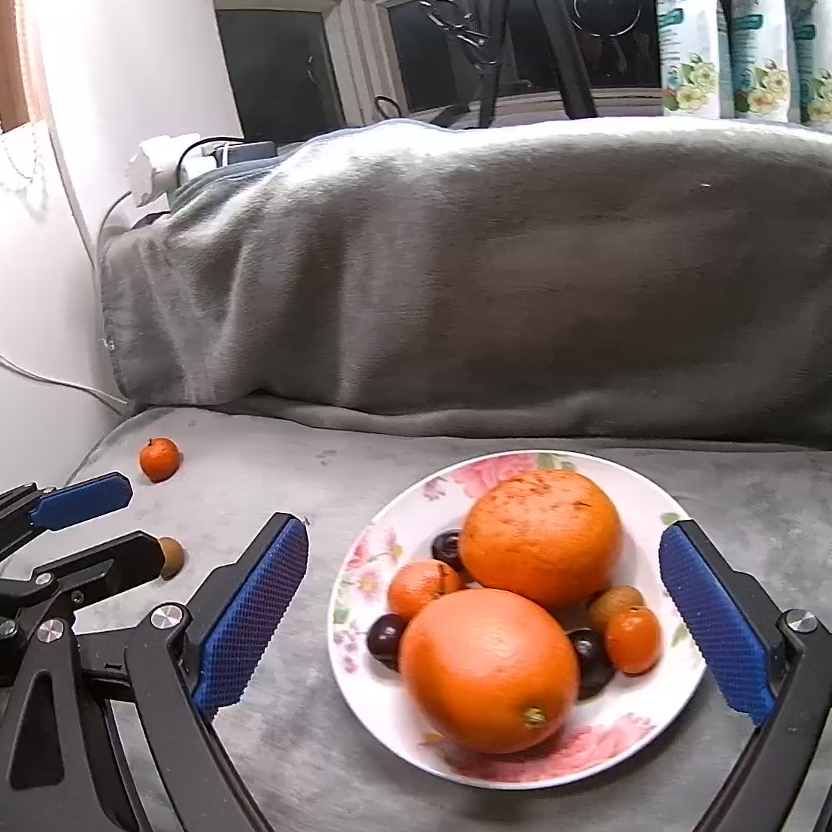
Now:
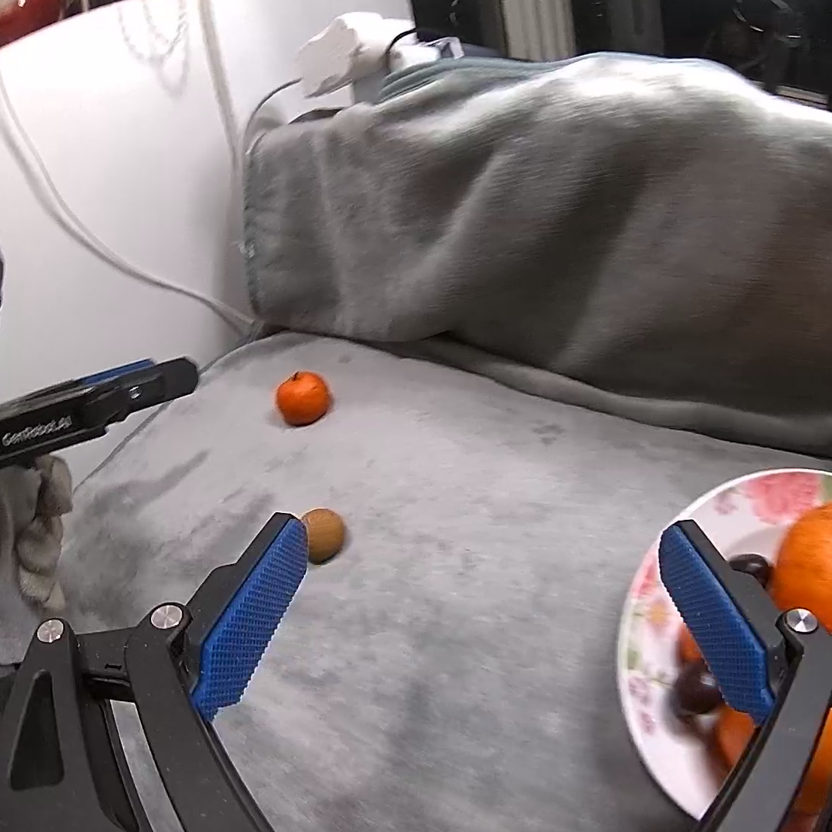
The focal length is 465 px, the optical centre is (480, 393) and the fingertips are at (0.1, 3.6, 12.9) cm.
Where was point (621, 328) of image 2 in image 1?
[363, 361]
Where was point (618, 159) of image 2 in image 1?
[320, 230]
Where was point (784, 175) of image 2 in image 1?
[433, 207]
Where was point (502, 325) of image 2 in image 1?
[292, 376]
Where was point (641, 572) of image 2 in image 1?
[351, 551]
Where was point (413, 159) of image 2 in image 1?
[194, 259]
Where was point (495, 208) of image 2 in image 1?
[250, 288]
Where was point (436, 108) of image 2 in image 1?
[204, 215]
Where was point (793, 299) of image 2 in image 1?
[475, 307]
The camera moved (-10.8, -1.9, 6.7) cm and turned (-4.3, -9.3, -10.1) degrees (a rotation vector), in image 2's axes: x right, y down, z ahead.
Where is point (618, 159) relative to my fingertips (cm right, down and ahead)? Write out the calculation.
In image 1: (320, 230)
Lens distortion: too large to triangulate
Estimated depth ~ 20.8 cm
Right of the camera ~ 7.0 cm
Down from the camera ~ -11.9 cm
Offset = (right, down, depth) - fingertips = (7.0, -11.9, 20.8) - (0.1, 3.6, 12.9) = (6.9, -15.5, 7.9) cm
Would the fingertips close on that exact spot? no
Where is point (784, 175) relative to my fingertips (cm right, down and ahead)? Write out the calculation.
In image 1: (433, 207)
Lens distortion: too large to triangulate
Estimated depth ~ 16.1 cm
Right of the camera ~ 13.9 cm
Down from the camera ~ -10.0 cm
Offset = (right, down, depth) - fingertips = (13.9, -10.0, 16.1) - (0.1, 3.6, 12.9) = (13.8, -13.6, 3.2) cm
Would the fingertips close on that exact spot? no
